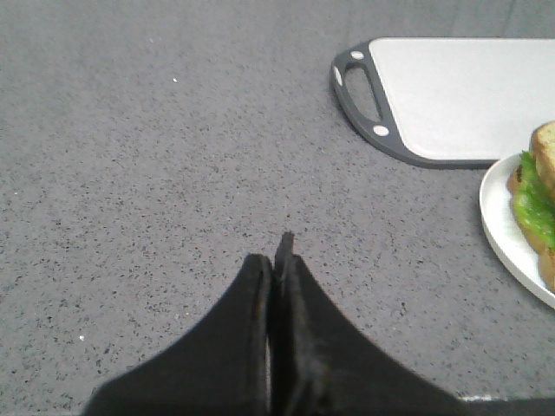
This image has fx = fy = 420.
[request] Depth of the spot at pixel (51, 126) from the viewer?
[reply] 438 millimetres.
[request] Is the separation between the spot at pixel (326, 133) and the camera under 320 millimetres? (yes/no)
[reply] No.
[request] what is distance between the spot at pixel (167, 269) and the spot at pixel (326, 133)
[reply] 215 millimetres.
